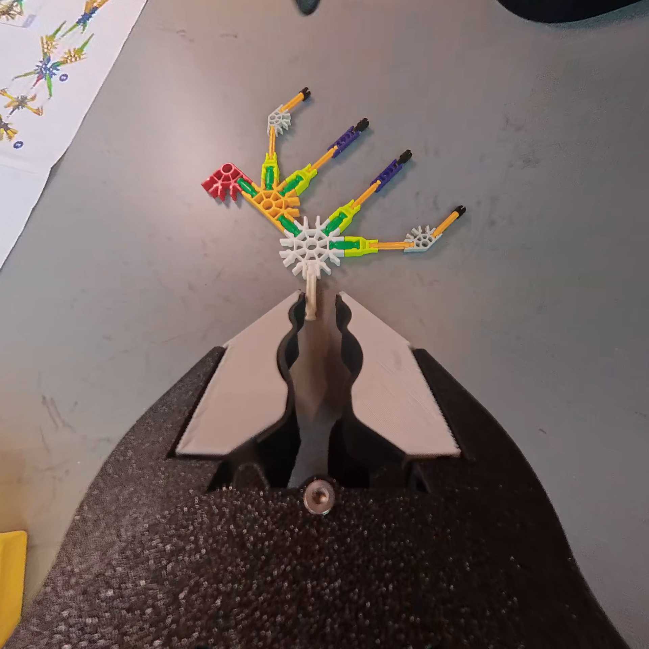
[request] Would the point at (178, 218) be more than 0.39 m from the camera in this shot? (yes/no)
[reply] no
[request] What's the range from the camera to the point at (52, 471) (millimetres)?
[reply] Roughly 146 mm from the viewpoint.
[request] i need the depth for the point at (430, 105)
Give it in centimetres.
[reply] Around 18 cm.
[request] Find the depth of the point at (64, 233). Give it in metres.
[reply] Maybe 0.18 m.
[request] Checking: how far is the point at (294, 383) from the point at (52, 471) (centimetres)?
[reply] Approximately 14 cm.
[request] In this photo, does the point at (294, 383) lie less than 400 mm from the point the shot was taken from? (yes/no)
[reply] yes
